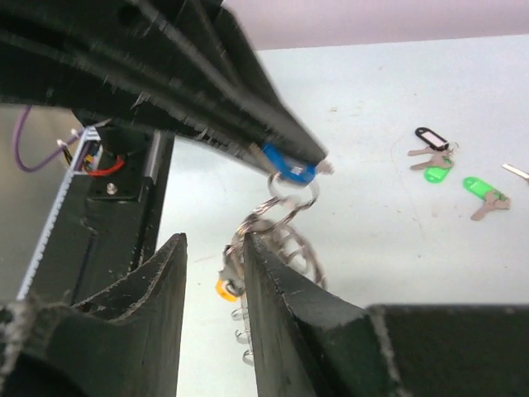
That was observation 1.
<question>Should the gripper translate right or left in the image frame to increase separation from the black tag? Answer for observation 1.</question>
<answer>Left.</answer>
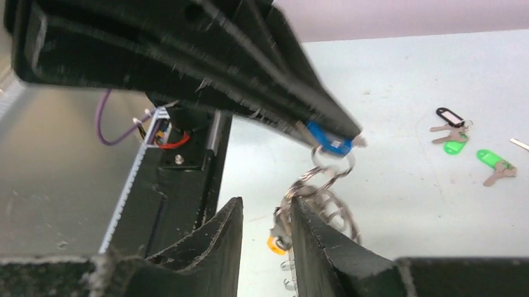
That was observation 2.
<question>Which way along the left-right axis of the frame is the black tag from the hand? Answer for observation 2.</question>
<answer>Right.</answer>
